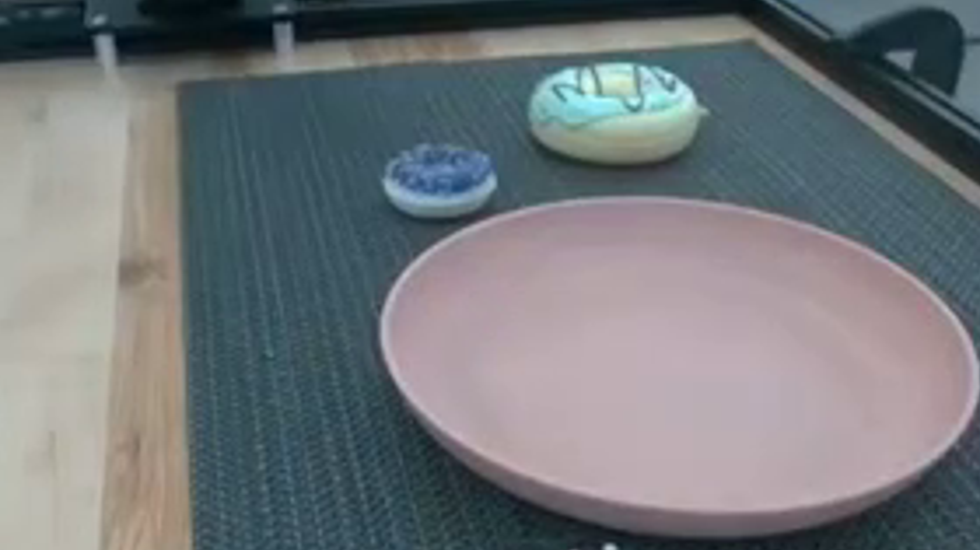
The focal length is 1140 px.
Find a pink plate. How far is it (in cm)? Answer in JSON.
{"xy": [673, 359], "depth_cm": 40.5}
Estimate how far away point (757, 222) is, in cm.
44.9
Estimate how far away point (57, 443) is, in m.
0.37
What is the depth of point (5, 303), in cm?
44.8
